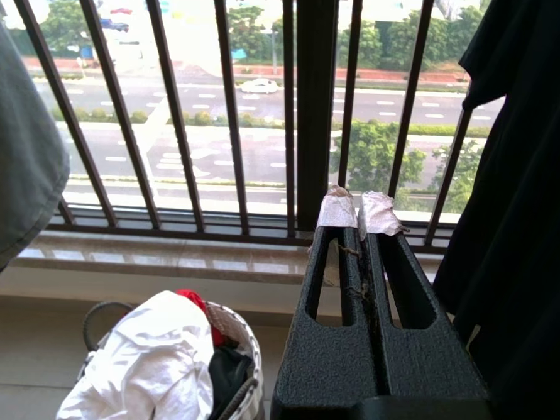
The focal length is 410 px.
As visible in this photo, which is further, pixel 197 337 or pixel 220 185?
pixel 220 185

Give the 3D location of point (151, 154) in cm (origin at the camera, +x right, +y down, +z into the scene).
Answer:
(-37.0, -16.2, 123.7)

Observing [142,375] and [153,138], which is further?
[153,138]

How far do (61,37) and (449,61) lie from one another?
916 mm

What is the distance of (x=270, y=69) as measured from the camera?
100.1cm

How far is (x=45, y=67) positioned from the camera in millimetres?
1089

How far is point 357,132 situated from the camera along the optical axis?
1.060 metres

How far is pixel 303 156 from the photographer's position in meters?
1.125

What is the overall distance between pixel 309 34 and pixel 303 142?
0.927ft

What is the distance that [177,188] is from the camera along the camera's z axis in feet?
4.310

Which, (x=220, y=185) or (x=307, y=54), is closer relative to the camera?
(x=307, y=54)

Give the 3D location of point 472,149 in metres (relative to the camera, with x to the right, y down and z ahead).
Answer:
(0.511, -0.160, 1.034)

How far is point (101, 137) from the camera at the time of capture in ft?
4.002

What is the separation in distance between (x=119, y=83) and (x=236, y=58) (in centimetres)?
32.3

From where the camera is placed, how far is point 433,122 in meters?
1.006

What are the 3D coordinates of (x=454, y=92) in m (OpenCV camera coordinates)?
(0.421, -0.282, 0.943)

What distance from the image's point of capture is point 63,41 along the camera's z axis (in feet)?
3.388

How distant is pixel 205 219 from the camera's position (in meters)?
1.359

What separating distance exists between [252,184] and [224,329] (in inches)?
20.27

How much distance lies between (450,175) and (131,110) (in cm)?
88.9

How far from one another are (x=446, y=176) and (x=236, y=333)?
2.306 ft
